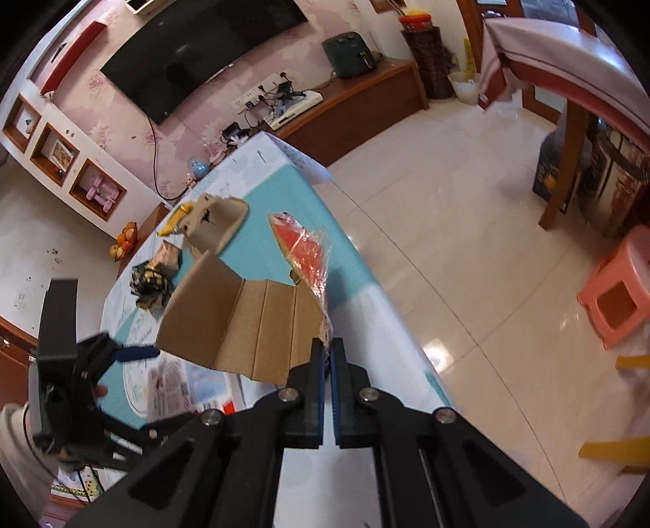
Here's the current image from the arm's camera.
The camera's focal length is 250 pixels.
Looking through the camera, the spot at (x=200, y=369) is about 20.0cm away.
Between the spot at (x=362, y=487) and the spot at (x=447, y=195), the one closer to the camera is the spot at (x=362, y=487).
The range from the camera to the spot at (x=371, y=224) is 106.2cm.
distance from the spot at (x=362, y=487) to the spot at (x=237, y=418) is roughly 11.1cm
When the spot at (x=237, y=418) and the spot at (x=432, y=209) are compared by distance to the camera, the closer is the spot at (x=237, y=418).
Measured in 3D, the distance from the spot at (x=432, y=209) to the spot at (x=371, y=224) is 27.8cm.
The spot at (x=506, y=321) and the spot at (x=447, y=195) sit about 58.6cm from each other.
